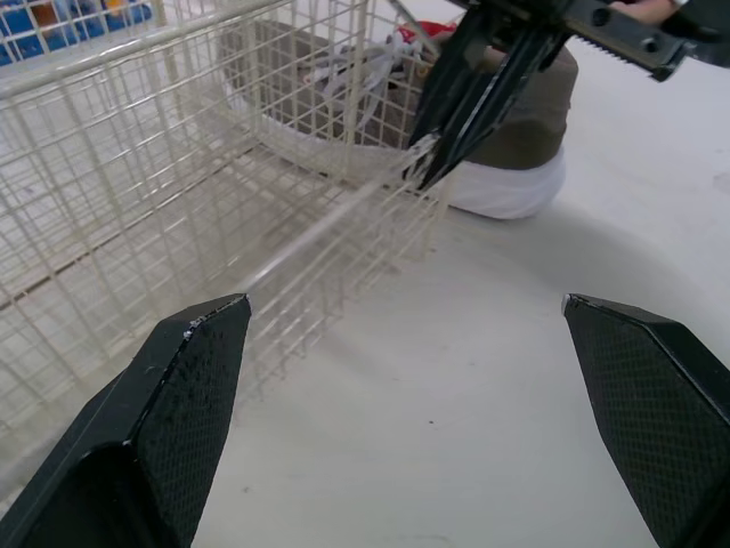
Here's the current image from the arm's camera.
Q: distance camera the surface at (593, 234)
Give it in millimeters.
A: 297 mm
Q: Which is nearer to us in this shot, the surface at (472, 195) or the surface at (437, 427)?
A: the surface at (437, 427)
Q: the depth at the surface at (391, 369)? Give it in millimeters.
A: 215 mm
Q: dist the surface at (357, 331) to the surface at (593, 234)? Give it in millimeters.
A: 179 mm
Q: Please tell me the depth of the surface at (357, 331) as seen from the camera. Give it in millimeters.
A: 224 mm
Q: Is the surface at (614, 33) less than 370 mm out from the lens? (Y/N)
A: Y
